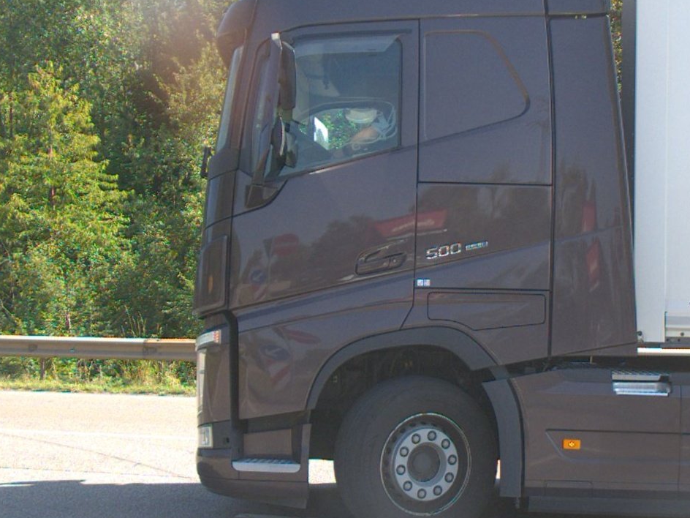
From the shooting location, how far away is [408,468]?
22.6 ft

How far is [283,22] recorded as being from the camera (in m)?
7.26

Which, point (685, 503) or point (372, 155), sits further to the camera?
point (372, 155)

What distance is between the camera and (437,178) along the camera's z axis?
7.10 m

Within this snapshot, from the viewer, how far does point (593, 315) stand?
7063 mm

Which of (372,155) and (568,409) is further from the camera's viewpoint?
(372,155)

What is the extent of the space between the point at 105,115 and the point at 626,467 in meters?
31.1

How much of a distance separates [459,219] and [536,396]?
1.12 meters

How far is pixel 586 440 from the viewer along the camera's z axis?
274 inches

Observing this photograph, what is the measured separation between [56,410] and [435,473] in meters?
8.70

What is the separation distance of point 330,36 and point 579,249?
6.45 ft

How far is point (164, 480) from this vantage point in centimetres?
944

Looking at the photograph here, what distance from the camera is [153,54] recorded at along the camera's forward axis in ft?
123

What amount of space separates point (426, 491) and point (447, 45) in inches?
101

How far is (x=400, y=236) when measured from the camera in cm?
711

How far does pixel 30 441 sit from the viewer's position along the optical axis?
462 inches

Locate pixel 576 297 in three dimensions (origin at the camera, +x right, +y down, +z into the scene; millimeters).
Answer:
(1394, 220, 7041)

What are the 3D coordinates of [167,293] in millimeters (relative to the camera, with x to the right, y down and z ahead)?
(-3729, 704, 24956)

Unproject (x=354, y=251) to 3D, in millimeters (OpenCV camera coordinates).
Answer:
(58, -43, 7123)

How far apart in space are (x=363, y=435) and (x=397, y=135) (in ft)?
6.85
